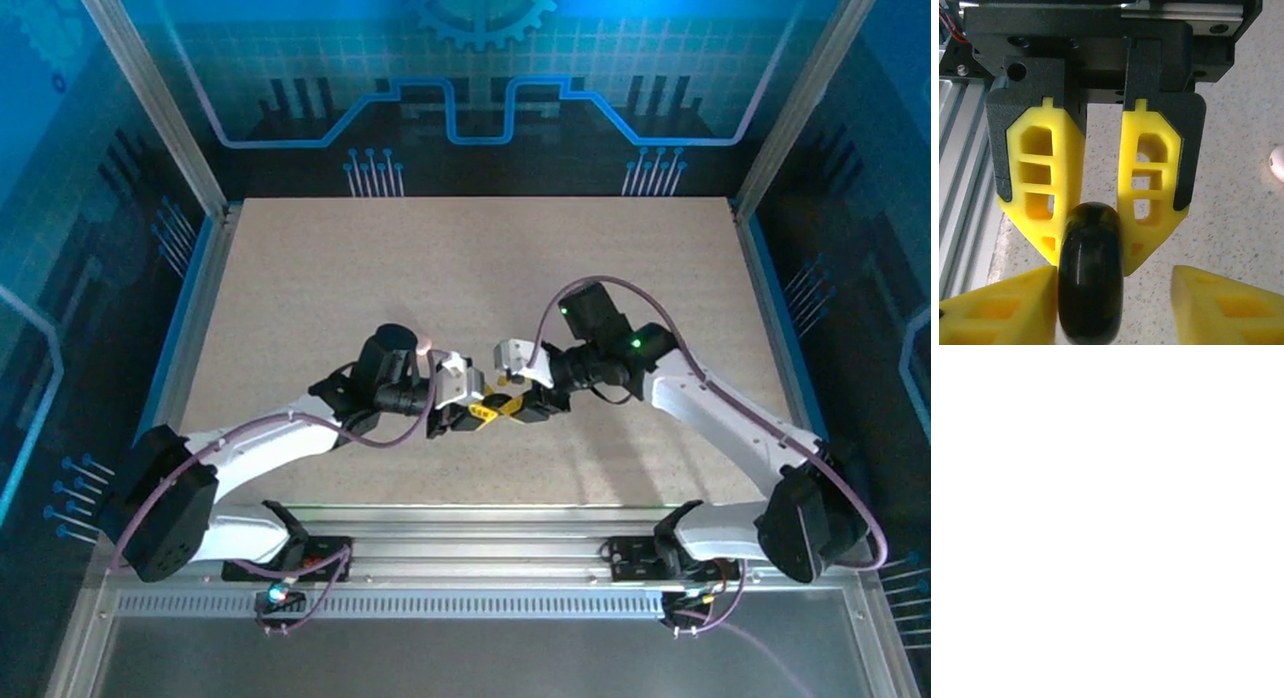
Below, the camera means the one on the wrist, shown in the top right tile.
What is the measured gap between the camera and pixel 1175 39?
0.09 meters

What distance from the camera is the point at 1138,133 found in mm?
89

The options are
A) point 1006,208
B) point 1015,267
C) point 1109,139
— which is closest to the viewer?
point 1006,208

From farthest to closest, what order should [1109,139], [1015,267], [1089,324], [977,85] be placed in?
[977,85] → [1109,139] → [1015,267] → [1089,324]

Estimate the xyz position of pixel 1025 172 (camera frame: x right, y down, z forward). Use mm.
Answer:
(-29, 0, 96)

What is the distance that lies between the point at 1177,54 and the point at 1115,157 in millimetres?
231

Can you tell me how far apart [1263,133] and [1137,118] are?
0.30 metres

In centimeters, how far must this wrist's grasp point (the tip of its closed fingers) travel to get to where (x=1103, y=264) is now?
1.6

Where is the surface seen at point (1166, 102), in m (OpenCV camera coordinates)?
(0.017, -0.021, 0.086)

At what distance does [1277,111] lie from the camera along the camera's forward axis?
1.146 feet

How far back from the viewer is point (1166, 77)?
0.09 metres

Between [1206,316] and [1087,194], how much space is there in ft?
0.78

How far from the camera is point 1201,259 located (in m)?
0.27

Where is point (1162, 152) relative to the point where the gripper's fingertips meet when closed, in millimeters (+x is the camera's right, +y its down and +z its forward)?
(16, -42, 1)

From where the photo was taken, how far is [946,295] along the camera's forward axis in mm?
251

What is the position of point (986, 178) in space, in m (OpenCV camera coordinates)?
(-0.136, 0.006, 0.303)

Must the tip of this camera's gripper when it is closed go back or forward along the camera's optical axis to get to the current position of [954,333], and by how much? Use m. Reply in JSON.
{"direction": "back", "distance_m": 0.035}

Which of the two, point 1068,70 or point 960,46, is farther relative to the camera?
point 960,46

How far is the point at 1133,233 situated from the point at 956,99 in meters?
0.34

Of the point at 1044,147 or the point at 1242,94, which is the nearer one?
the point at 1044,147

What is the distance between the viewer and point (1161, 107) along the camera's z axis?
0.09m

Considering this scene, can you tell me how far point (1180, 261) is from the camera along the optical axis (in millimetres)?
268

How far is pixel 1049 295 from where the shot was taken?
0.08m

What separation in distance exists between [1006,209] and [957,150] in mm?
257

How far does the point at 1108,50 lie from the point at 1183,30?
24 mm

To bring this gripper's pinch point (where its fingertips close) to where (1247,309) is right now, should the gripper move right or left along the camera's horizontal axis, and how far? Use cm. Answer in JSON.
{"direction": "right", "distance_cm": 3.3}

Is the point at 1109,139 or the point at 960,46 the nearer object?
the point at 1109,139
